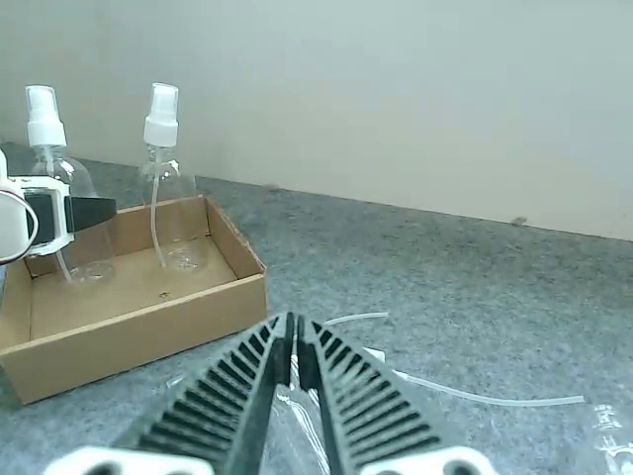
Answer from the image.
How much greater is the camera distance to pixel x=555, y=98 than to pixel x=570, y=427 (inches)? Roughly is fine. 5
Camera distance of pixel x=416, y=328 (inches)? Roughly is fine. 12
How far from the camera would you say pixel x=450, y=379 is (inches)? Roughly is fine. 11
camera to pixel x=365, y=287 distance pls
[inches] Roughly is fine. 14
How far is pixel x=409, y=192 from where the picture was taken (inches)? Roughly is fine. 18
